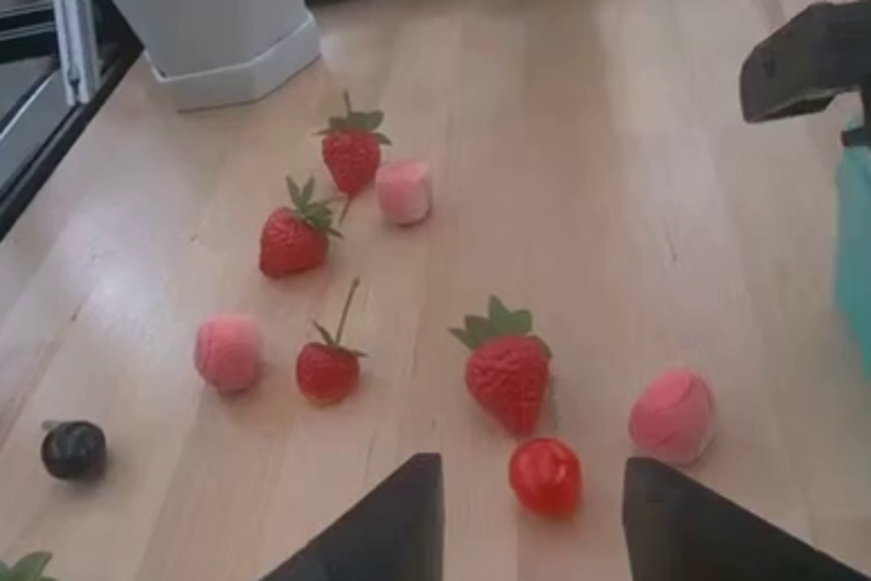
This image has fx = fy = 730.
Q1. Is the small red round fruit located at (543, 460) narrow enough to fit between gripper fingers opened all the way to 4.6 centimeters? (yes/no)
A1. yes

Q2. To land on the strawberry located at (507, 365), should the small red round fruit located at (543, 460) move up or down on screen?
A2. up

